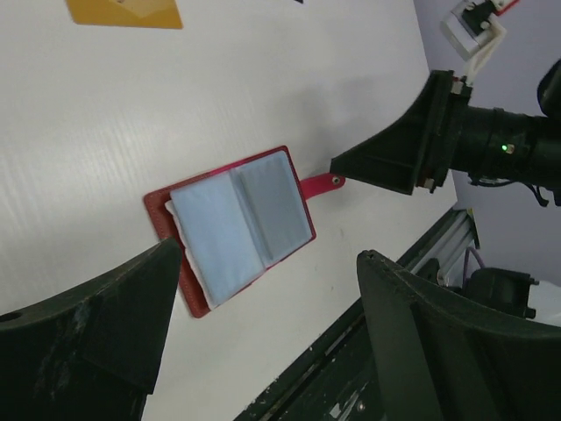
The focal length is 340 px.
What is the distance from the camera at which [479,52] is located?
0.890ft

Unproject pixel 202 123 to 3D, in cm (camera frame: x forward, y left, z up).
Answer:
(28.8, 6.7, 7.7)

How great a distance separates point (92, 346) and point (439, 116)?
0.275m

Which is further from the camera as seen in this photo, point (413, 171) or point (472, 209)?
point (472, 209)

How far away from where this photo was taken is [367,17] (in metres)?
0.499

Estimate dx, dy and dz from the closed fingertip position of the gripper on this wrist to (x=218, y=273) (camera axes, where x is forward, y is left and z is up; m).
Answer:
(0.129, 0.046, -0.029)

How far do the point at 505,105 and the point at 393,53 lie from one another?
0.800 ft

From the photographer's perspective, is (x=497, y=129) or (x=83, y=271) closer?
(x=83, y=271)

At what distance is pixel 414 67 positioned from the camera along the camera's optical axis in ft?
1.959

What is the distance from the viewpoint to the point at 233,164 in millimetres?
307

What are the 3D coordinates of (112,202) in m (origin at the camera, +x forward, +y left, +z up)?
(0.233, 0.116, 0.009)

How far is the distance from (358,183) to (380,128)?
0.110m

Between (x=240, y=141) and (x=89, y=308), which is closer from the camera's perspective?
(x=89, y=308)

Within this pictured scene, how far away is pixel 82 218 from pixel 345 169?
219 millimetres

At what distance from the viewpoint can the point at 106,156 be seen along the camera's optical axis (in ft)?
0.762

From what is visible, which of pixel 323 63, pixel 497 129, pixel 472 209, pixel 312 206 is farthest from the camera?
pixel 472 209

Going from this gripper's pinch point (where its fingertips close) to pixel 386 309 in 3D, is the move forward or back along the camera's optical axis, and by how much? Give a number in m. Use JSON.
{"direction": "back", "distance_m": 0.041}

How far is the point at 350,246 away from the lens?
0.420 metres

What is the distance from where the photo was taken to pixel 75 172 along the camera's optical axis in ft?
0.718

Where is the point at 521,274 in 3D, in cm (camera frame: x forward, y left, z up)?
(43.8, -30.7, -7.7)

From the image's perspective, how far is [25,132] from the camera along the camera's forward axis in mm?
202

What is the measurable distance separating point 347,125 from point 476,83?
0.364 meters

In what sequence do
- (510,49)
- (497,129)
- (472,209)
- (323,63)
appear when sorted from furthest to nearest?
1. (472,209)
2. (510,49)
3. (323,63)
4. (497,129)

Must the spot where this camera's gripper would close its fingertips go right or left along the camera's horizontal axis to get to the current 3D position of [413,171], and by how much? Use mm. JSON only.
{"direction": "right", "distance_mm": 117}

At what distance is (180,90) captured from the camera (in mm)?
276

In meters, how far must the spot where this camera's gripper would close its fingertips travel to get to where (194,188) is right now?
0.144

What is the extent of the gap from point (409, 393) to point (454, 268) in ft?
2.037
